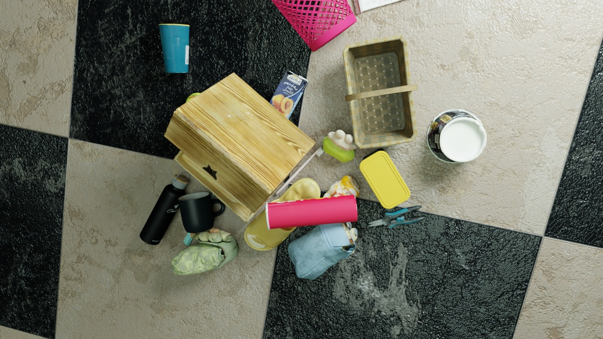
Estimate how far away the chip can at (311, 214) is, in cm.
107.4
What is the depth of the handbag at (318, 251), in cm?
114.1
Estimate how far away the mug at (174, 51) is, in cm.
113.6
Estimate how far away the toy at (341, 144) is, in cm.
109.4
